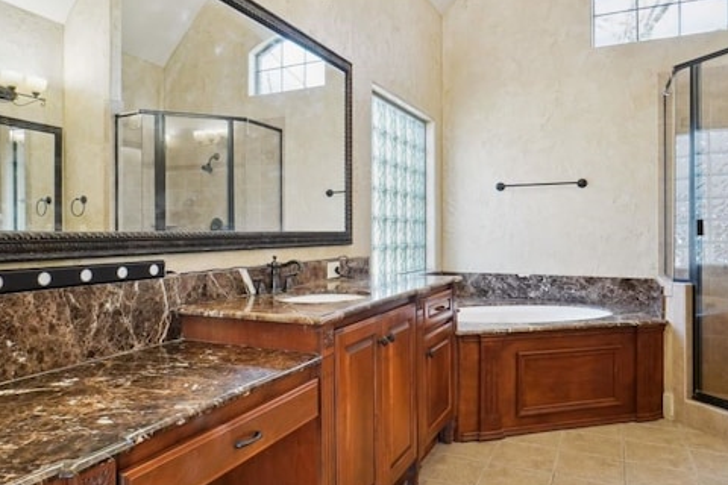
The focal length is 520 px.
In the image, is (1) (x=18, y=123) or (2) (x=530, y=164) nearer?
(1) (x=18, y=123)

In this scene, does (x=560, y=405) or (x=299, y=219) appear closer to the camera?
(x=299, y=219)

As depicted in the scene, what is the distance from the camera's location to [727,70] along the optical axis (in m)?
3.23

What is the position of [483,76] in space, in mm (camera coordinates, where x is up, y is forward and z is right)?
(1280, 4081, 918)

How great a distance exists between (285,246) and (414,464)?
43.8 inches

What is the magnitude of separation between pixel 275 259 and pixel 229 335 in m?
0.62

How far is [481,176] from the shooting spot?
13.4ft

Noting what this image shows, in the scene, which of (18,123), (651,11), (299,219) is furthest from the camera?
(651,11)

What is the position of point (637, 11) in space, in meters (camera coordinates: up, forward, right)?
(1.62, 3.74, 1.92)

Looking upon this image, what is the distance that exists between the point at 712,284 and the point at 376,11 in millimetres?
2627

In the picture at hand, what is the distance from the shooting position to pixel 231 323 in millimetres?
1610

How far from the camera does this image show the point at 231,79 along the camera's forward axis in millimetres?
2008

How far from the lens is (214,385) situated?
1.19 m

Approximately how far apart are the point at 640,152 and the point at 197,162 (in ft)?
10.1

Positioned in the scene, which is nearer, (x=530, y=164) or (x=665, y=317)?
(x=665, y=317)

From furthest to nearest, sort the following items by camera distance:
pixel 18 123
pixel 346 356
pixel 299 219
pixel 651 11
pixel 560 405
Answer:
pixel 651 11
pixel 560 405
pixel 299 219
pixel 346 356
pixel 18 123

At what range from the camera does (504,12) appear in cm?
400

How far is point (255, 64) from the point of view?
212 centimetres

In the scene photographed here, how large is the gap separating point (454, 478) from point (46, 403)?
1.91 meters

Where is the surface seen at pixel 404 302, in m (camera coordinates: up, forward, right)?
(-0.25, 2.13, 0.16)

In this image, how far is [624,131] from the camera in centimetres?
365

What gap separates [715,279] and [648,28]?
5.90 feet

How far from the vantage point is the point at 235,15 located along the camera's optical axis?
6.58ft
